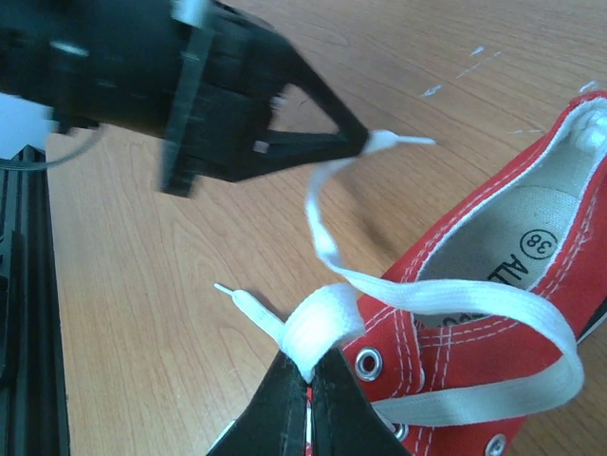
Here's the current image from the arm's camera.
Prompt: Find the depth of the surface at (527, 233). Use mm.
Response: 139

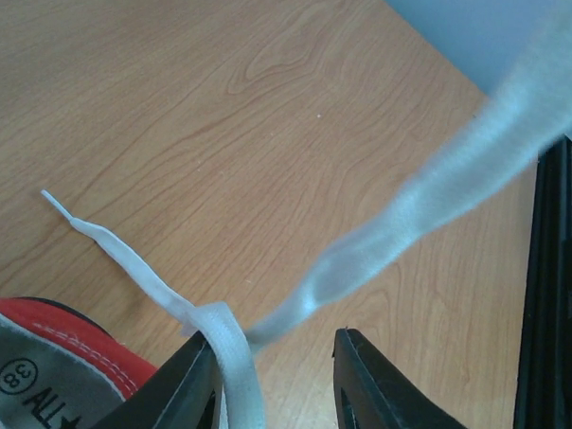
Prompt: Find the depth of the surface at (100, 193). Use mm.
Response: 203

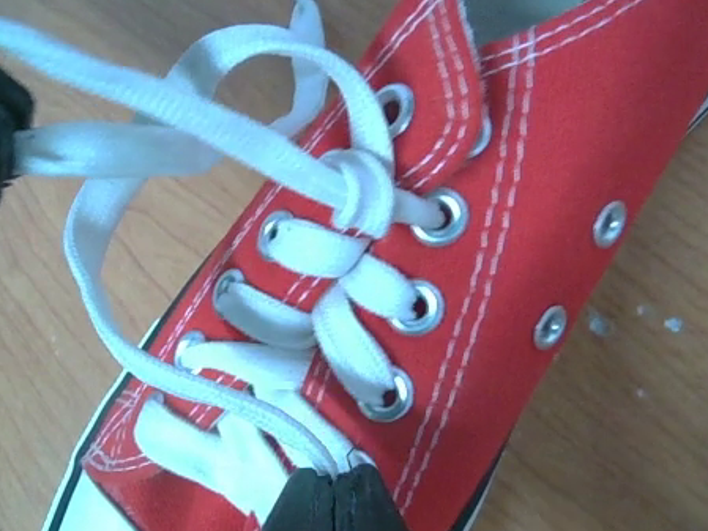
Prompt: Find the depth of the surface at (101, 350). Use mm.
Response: 189

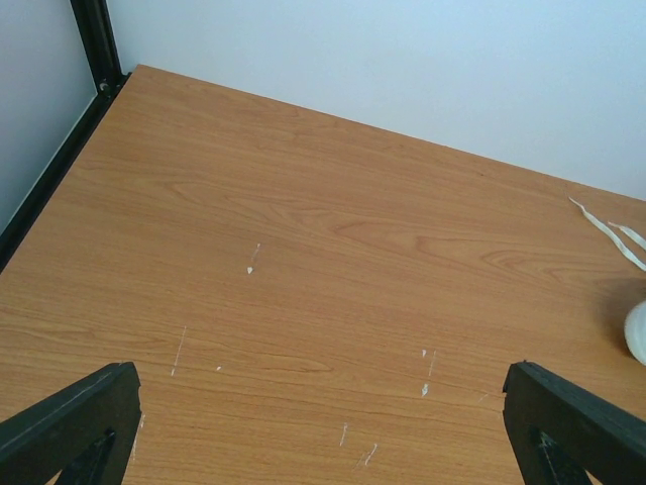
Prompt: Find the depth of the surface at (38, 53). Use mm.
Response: 430

